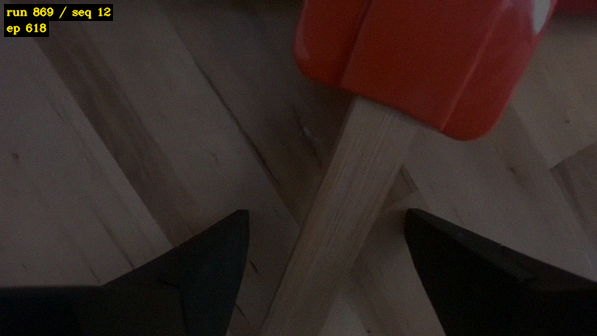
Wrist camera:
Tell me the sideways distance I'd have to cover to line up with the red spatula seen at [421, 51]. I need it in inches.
Right: 0.5 in.

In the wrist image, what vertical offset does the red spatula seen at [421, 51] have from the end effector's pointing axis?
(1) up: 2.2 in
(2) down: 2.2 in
1

